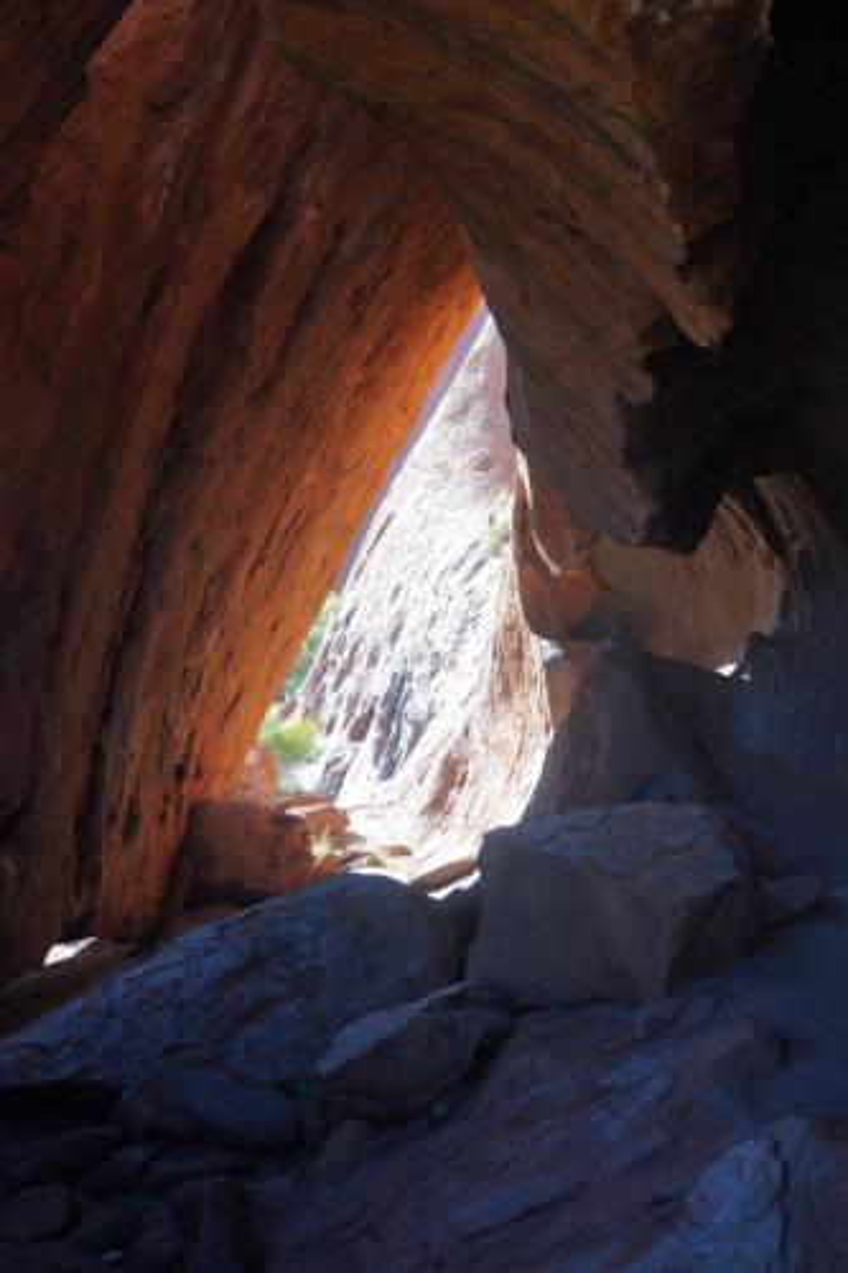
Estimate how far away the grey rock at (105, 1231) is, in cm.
353.3
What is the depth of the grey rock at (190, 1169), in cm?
395.1
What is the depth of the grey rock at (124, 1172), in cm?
390.2
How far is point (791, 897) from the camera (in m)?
4.746
